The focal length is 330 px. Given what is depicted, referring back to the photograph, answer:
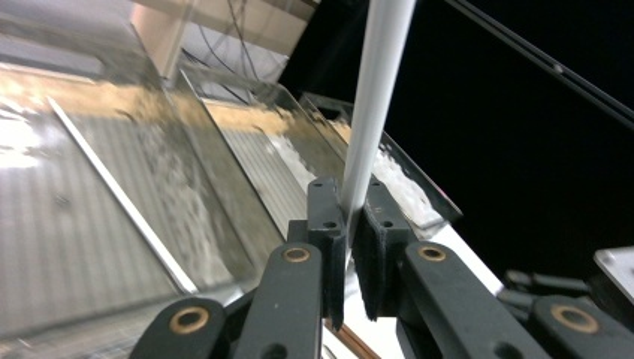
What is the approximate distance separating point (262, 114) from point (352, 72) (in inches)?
41.65

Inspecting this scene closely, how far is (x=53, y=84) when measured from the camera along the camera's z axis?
0.984 feet

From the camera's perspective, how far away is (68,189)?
0.254m

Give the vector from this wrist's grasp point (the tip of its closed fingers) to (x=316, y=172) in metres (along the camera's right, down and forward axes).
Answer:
(-0.010, -0.017, 0.306)

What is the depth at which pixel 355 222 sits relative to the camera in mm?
94

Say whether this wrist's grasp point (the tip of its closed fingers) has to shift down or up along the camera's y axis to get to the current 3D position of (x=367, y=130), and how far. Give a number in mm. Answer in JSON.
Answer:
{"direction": "up", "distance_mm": 19}

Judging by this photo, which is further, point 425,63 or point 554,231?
point 425,63

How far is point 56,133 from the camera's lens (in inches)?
11.20

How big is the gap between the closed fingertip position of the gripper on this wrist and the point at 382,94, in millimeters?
52

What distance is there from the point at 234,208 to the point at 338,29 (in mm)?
1279

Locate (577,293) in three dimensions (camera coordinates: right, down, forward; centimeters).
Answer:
(20.6, 9.0, 25.4)

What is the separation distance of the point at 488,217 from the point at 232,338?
126.5cm

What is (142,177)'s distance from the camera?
30.3 cm

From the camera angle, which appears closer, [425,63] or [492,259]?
[492,259]

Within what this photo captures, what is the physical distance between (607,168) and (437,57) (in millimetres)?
642

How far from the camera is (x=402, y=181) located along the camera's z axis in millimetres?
543

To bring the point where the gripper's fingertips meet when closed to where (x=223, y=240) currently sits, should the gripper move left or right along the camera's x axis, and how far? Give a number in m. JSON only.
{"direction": "left", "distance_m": 0.076}

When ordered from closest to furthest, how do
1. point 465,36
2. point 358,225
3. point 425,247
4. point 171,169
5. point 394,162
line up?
point 425,247, point 358,225, point 171,169, point 394,162, point 465,36

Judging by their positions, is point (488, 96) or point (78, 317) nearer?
point (78, 317)

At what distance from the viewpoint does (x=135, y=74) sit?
327 millimetres

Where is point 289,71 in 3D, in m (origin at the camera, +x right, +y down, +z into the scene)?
(-0.123, -0.490, 1.463)

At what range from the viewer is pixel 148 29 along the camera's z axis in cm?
161.4

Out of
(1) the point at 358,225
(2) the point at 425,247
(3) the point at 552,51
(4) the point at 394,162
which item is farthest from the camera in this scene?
(3) the point at 552,51

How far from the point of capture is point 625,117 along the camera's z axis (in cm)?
91.5

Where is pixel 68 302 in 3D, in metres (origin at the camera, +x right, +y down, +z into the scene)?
(-0.155, 0.077, 0.201)

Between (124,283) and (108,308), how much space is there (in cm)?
2.0

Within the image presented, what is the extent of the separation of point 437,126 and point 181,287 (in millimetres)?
1171
